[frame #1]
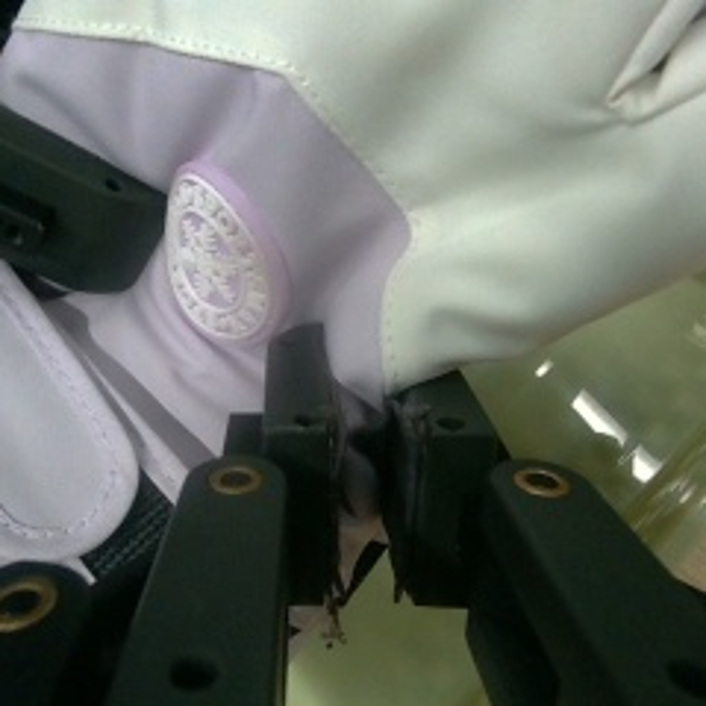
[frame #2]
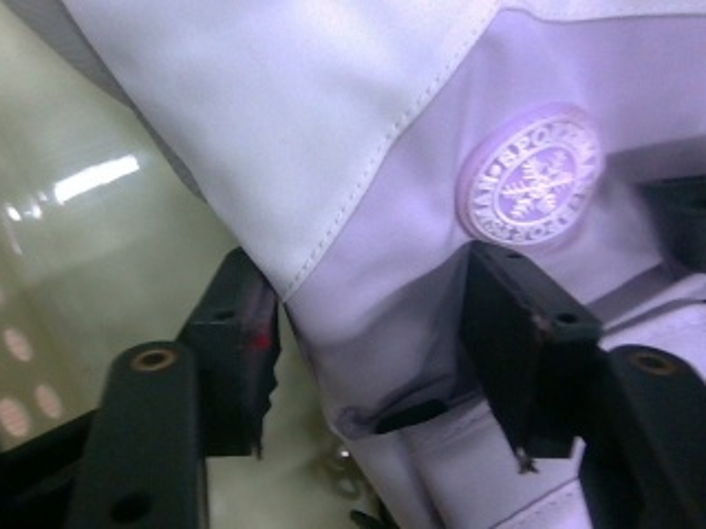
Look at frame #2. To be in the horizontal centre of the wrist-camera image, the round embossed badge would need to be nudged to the left.
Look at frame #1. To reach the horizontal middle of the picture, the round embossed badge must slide right.
